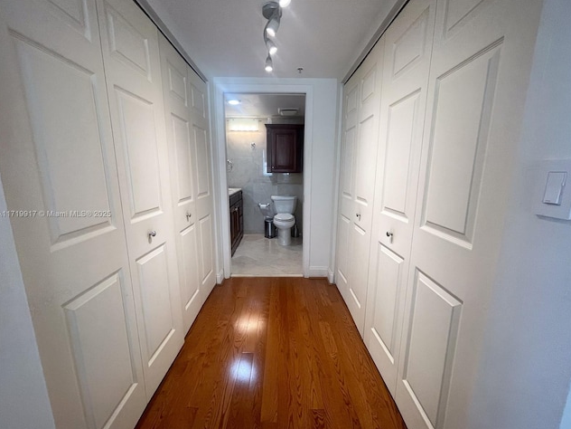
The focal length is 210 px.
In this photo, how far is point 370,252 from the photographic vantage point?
142cm

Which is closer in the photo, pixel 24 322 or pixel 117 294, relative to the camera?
pixel 24 322

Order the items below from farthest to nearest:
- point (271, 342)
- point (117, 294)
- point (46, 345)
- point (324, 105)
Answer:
point (324, 105) → point (271, 342) → point (117, 294) → point (46, 345)

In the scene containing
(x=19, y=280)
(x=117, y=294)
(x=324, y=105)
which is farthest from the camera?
(x=324, y=105)

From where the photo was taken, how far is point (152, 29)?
1136 mm

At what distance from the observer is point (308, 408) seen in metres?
1.11

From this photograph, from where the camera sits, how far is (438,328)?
0.81 m

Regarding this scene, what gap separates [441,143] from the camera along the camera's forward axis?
31.7 inches

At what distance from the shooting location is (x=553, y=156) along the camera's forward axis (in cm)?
47

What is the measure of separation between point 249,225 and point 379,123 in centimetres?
332

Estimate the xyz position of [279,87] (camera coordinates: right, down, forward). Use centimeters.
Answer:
(-6, -127, 213)

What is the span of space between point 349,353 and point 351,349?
38 mm

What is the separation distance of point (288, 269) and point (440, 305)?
2.04m

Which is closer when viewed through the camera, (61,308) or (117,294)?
(61,308)

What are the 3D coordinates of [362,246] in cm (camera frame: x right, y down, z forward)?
(57, 24, 156)

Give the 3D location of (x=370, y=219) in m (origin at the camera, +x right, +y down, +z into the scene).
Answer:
(0.57, 0.03, 1.42)

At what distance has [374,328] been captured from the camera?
1362 mm

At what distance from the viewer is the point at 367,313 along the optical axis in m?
1.47

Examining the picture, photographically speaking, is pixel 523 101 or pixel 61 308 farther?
pixel 61 308

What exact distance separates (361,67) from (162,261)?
6.34 ft

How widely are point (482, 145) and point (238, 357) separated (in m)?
1.67

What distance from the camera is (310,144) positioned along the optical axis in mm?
2228

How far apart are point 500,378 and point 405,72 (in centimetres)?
123
